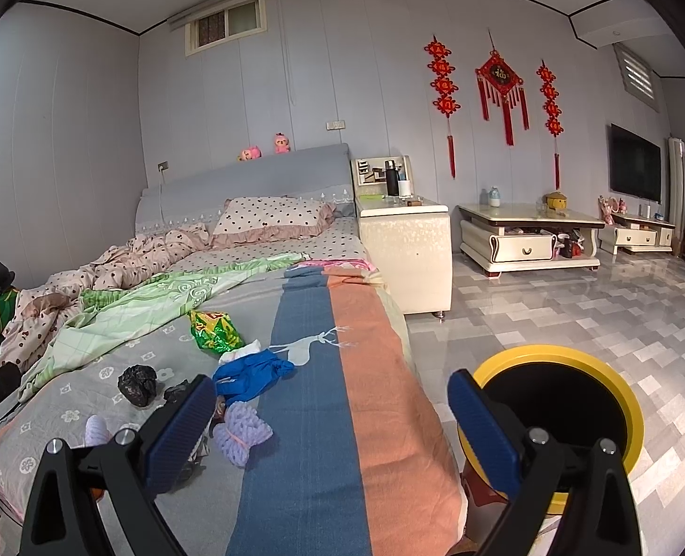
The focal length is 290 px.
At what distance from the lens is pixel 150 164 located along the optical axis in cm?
233.7

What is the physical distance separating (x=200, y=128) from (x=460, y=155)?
241.1 cm

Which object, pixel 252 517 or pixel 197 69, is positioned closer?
pixel 252 517

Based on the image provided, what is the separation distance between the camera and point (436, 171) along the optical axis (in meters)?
2.359

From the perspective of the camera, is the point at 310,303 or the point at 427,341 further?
the point at 427,341

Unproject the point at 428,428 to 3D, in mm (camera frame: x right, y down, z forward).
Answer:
(111, 190, 320)

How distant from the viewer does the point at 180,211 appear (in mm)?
2149

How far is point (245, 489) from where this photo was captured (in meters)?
0.239

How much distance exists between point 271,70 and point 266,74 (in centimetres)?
6.1

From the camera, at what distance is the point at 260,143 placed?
230.9 cm

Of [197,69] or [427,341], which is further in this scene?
[197,69]

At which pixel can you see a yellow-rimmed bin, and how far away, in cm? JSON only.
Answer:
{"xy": [562, 426], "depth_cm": 31.9}

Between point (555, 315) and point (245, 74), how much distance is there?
10.068 ft

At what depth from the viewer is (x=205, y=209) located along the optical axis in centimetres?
212.4

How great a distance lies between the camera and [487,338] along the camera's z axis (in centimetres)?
129.2

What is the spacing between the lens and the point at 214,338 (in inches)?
20.46

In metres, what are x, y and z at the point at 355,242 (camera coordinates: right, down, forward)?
(0.063, -0.171, 1.373)

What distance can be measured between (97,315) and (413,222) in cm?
142.9
